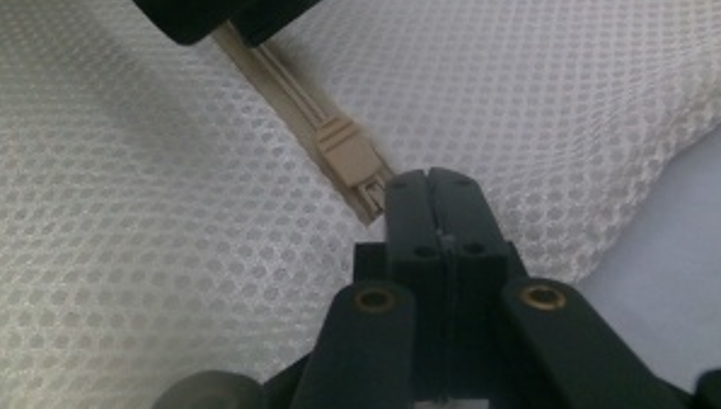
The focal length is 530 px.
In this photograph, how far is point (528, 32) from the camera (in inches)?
5.40

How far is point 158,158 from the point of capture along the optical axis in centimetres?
10.2

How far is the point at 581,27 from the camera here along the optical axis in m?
0.136

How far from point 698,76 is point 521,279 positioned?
0.075 meters

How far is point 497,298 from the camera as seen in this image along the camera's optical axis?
71 millimetres

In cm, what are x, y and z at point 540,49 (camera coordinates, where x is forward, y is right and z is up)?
(13.2, 4.7, 4.0)

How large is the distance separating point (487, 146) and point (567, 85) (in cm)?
2.9

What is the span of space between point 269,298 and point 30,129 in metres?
0.062

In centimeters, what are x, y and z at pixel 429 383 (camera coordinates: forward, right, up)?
(7.8, 1.0, -2.6)

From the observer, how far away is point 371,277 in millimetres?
82

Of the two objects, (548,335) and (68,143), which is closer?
(548,335)

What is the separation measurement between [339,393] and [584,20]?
12.5 cm

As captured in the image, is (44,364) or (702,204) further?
(702,204)

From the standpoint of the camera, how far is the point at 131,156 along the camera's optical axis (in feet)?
0.335

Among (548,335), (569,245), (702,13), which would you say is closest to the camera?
(548,335)

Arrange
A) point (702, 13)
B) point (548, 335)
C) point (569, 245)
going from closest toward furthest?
point (548, 335), point (569, 245), point (702, 13)

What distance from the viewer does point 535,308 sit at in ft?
0.215

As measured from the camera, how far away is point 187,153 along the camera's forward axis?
0.103 m

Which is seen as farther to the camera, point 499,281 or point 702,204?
point 702,204

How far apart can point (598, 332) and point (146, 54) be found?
116 millimetres

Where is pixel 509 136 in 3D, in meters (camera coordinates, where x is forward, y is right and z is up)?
(0.111, 0.032, 0.015)

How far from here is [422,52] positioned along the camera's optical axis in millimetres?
136

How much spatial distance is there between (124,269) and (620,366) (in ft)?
0.244
